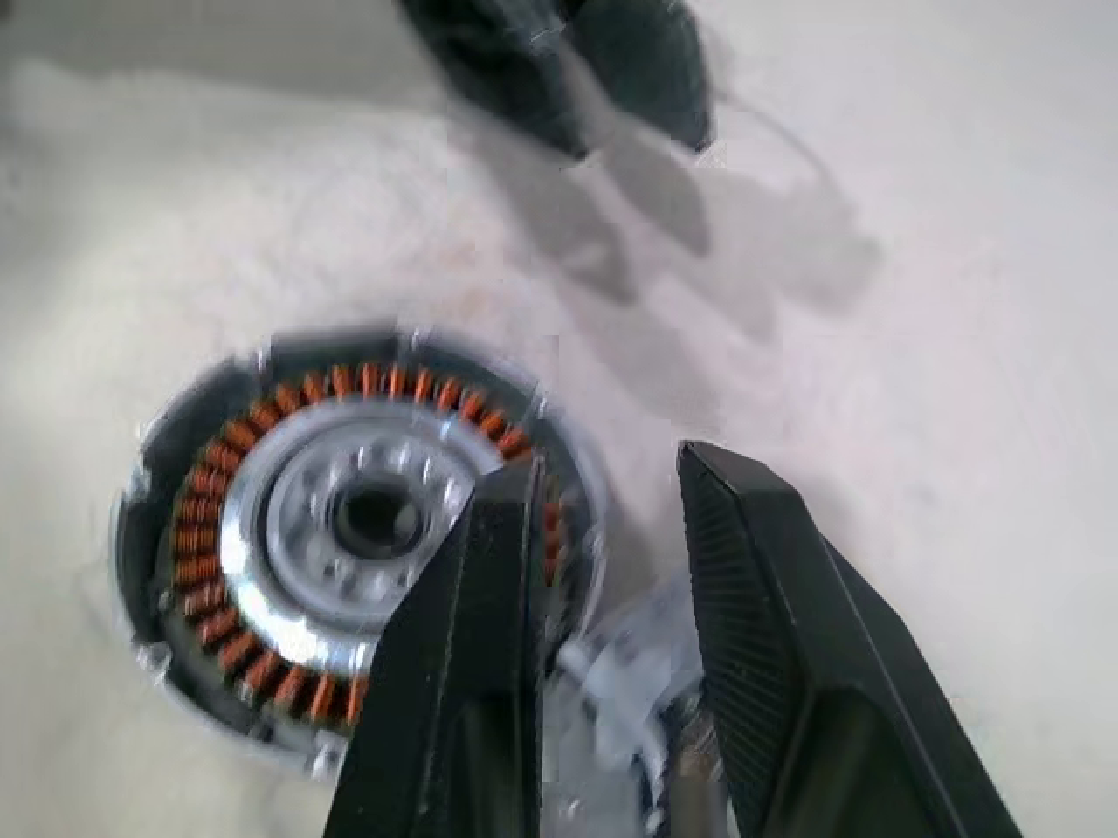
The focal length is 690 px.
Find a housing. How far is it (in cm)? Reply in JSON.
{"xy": [357, 533], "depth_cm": 14.0}
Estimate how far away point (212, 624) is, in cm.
12.9
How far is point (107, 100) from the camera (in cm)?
21.1
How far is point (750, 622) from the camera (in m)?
0.069
